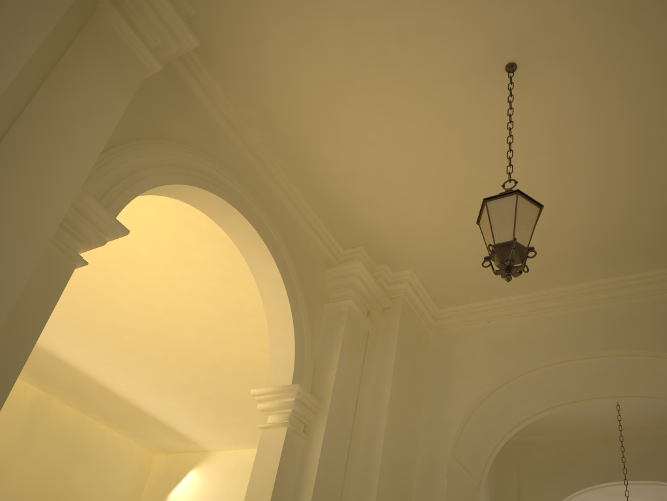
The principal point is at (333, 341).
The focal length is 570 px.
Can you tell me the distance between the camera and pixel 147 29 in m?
4.93

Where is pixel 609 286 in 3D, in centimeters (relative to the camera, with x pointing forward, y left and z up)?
(745, -360, 72)

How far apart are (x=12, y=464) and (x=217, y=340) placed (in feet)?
22.6

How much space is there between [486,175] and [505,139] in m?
0.51

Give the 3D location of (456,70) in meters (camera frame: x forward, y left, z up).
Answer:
(5.43, -1.17, 2.58)

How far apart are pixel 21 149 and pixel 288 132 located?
322 centimetres

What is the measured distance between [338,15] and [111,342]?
8.47 meters

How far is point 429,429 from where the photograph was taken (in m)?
7.83

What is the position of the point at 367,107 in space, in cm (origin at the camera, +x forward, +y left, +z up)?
(593, -36, 243)

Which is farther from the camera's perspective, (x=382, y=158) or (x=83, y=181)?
(x=382, y=158)

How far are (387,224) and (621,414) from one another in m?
6.16

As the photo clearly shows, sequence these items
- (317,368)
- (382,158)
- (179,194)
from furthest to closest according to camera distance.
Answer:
(317,368) > (382,158) > (179,194)

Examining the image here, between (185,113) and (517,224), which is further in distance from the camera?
(185,113)

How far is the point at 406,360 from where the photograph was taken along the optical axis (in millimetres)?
7828

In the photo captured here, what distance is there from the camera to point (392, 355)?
7563 mm

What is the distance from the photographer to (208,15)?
539 cm

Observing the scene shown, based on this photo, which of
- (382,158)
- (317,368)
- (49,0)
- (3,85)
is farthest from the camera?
(317,368)

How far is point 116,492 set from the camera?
16.1 m

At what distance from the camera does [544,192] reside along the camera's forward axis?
254 inches

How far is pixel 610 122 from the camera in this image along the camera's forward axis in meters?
5.61

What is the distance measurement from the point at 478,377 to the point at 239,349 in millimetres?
4933

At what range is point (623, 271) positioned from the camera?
7.29 meters

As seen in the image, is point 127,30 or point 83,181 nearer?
point 83,181
